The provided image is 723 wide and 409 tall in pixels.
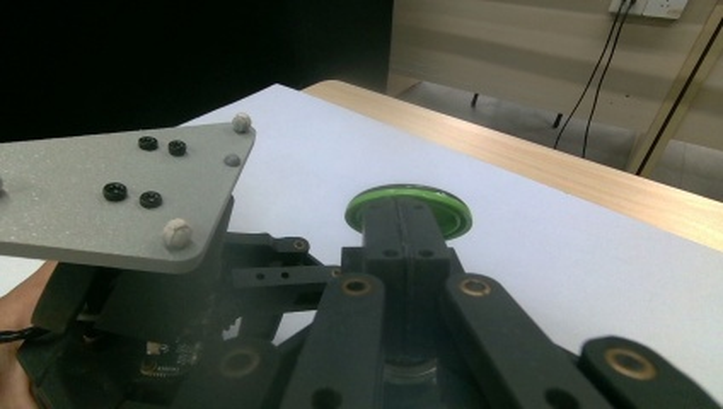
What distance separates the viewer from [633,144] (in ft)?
4.30

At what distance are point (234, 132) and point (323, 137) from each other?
0.32m

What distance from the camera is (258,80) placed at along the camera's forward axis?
92.0 cm

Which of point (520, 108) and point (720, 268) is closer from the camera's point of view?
point (720, 268)

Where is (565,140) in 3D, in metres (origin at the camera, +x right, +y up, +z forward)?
(0.818, 0.254, 1.477)

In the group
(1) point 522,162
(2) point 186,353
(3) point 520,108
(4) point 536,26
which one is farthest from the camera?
(3) point 520,108

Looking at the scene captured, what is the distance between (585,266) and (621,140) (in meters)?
1.40

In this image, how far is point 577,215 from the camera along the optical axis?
297 mm

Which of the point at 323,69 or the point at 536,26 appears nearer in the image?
the point at 323,69

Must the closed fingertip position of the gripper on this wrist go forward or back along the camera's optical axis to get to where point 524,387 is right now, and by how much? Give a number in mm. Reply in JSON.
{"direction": "back", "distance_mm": 56}

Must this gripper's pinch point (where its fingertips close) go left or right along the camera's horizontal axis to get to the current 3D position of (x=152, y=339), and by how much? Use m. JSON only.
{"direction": "left", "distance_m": 0.055}

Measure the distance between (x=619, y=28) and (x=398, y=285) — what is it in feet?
4.47

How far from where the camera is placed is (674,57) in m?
1.06

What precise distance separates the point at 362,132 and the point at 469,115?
133.0 centimetres

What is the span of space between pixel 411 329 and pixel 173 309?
5.5 centimetres

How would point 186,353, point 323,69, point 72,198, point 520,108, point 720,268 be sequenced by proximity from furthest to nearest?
1. point 520,108
2. point 323,69
3. point 720,268
4. point 186,353
5. point 72,198

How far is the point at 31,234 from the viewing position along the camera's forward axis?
5.5cm

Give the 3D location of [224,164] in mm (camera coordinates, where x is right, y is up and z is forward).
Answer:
(-31, 9, 83)

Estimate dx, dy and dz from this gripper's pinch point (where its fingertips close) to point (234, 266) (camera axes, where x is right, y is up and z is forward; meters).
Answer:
(-0.060, -0.019, 0.038)

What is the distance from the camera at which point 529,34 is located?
1248 mm

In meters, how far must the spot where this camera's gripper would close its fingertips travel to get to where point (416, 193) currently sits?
0.03

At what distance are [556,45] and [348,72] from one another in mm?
695

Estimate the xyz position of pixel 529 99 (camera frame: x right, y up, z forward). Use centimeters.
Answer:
(62.4, 38.6, 136.6)

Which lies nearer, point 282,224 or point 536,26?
point 282,224

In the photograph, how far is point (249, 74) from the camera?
896 millimetres

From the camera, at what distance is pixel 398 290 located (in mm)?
91

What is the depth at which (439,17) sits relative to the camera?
4.617ft
